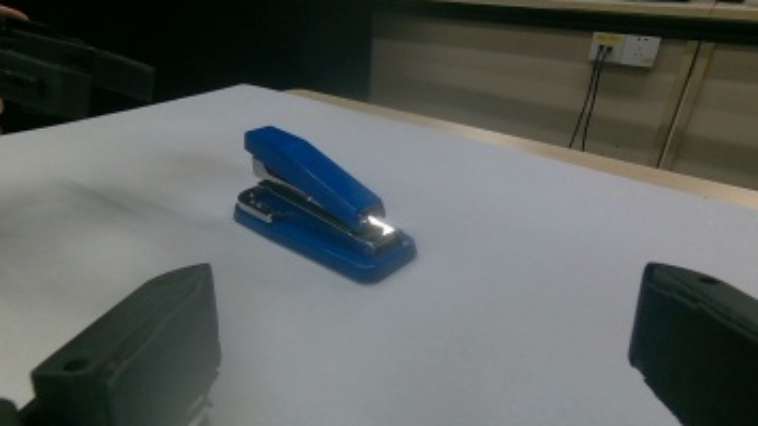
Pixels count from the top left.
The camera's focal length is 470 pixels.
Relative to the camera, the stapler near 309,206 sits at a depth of 29.5 centimeters.
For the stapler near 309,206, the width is 5.9 centimeters.
